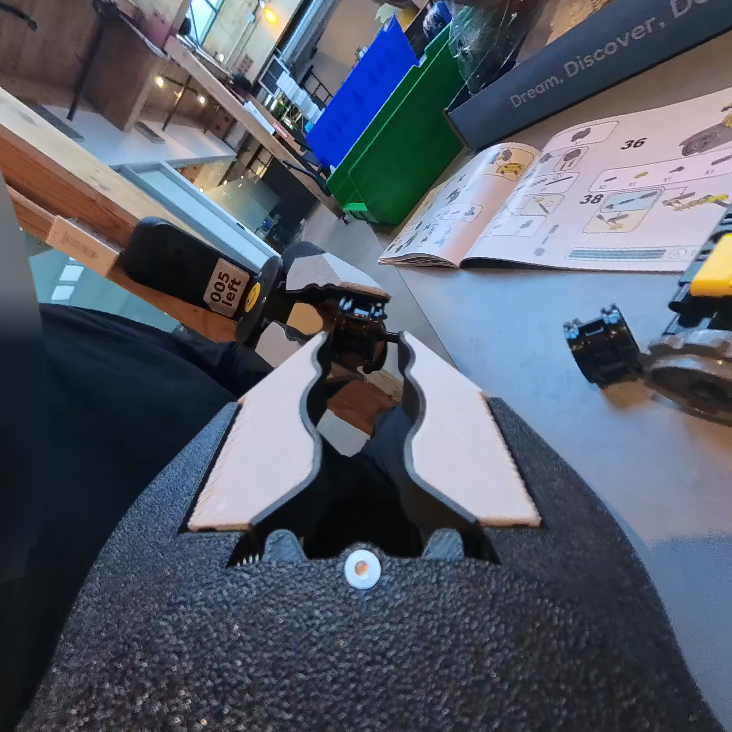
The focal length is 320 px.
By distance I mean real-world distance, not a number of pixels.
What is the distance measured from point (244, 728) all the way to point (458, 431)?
6.6 cm

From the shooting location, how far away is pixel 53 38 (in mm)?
3195

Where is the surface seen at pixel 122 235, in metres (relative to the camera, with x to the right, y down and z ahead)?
(-0.549, -0.297, 0.713)

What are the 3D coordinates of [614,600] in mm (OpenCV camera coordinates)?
(41, 38, 52)

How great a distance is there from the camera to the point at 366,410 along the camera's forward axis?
3.607ft

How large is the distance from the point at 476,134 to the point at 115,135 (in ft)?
18.028

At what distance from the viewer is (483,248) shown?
253mm

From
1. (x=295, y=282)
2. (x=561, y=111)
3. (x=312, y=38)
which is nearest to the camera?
(x=295, y=282)

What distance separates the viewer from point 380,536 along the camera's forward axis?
25.7 cm

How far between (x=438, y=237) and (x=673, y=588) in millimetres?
288

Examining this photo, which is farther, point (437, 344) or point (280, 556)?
point (437, 344)

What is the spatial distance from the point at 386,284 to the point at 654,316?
209.1 centimetres

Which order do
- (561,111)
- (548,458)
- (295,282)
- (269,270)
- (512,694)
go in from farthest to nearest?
(561,111)
(269,270)
(295,282)
(548,458)
(512,694)

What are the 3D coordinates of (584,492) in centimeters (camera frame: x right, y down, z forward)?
(4.7, 2.7, 6.8)

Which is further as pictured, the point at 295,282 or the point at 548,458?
the point at 295,282

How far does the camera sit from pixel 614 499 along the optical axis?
0.121m

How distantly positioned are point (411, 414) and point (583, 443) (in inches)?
3.48

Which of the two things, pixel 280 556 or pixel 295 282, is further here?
pixel 295 282

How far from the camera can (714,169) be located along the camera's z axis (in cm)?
16.1

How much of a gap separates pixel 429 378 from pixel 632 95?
30.6cm

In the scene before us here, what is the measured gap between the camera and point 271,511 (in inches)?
2.51

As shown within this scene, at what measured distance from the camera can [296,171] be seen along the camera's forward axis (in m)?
4.441

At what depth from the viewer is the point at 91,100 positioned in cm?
398.0
